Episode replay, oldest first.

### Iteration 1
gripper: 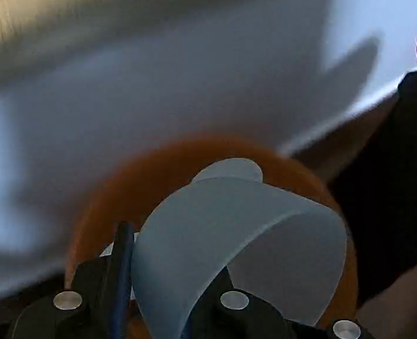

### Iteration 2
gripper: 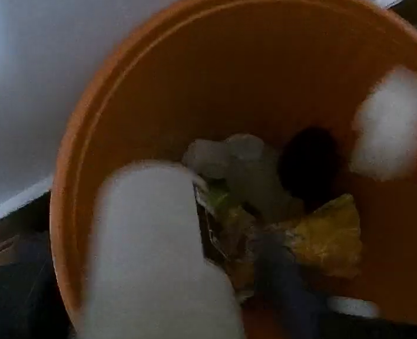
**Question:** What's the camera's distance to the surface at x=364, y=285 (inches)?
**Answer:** 10.2 in

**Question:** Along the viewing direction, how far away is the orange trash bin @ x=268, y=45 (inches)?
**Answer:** 8.4 in

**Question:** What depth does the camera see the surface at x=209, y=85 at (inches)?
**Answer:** 9.8 in

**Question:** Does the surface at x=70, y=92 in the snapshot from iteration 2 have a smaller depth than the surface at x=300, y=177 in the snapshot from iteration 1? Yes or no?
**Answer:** yes

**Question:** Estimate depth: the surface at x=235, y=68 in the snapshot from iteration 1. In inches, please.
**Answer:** 11.5 in

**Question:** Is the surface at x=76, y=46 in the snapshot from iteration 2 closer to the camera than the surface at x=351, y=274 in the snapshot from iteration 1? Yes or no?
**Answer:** yes

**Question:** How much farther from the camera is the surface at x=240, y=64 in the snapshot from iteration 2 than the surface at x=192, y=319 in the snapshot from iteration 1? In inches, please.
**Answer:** 6.0 in

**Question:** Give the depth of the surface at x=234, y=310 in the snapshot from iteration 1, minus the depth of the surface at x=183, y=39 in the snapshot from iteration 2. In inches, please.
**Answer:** -3.9 in

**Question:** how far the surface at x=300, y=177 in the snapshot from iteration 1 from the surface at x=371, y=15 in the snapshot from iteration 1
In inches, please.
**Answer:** 8.0 in

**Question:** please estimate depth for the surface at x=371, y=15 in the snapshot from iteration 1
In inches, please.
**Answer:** 13.6 in

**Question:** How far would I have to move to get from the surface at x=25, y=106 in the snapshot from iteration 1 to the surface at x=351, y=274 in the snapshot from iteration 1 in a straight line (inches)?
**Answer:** 10.8 in

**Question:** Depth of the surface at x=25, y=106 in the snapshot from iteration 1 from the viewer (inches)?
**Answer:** 7.7 in

